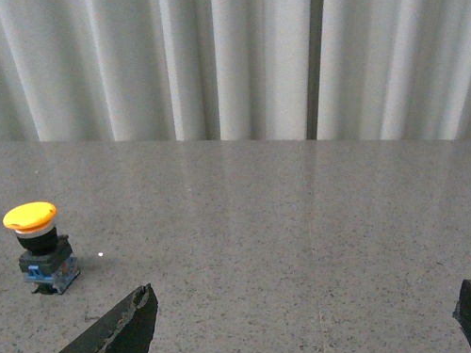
(1) Please report the left/right offset of the yellow cap near (x=30, y=217) from the gripper. I need it in metres. Count left as positive.
Solution: 0.200
(2) How far is the yellow cap near (x=30, y=217) beyond where the jaws currently end, along the gripper axis? I need it in metres.
Solution: 0.183
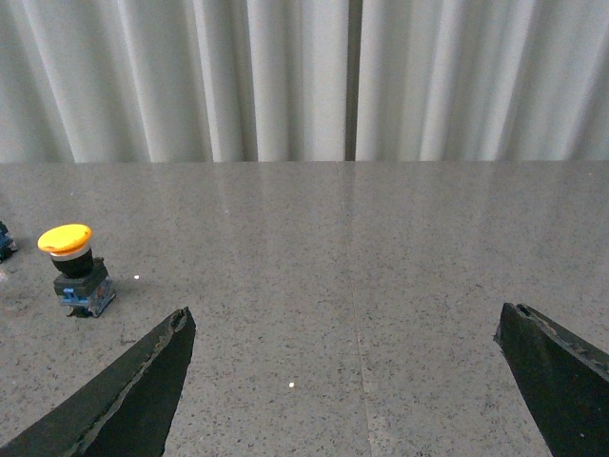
(3) Please report the left/right offset of the yellow cap near (x=62, y=240) from the gripper. I need it in metres. Use signs: + is left.
Solution: 0.204
(4) How far is the yellow cap near (x=62, y=240) beyond where the jaws currently end, along the gripper axis? I need it in metres.
Solution: 0.182
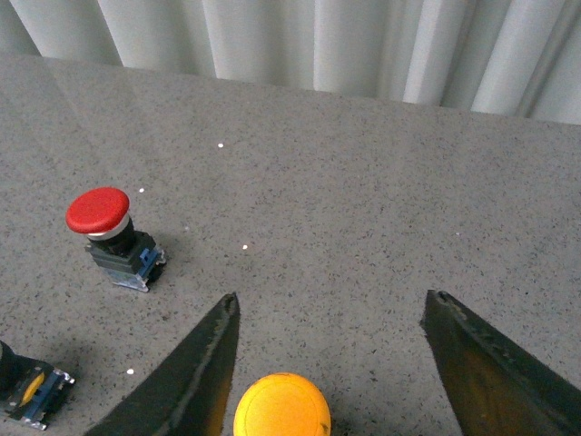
(5) Please report the left/right offset of the yellow cap near (x=283, y=404) from the gripper. I need it in metres. Use signs: + is left.
Solution: 0.011
(6) How far is the yellow cap near (x=283, y=404) beyond where the jaws currently end, along the gripper axis? I need it in metres.
Solution: 0.013
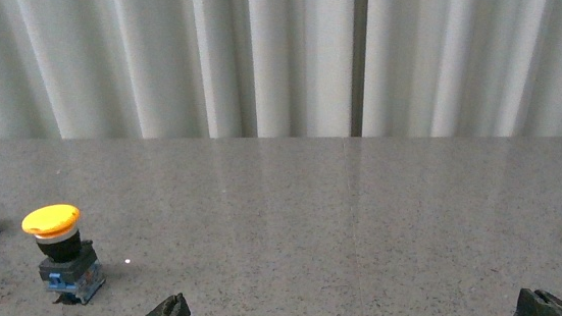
(7) Please report the left/right offset of the yellow cap near (x=49, y=221) from the gripper. I need it in metres. Count left as positive.
Solution: 0.201
(8) How far is the yellow cap near (x=49, y=221) beyond where the jaws currently end, along the gripper axis? I need it in metres.
Solution: 0.181
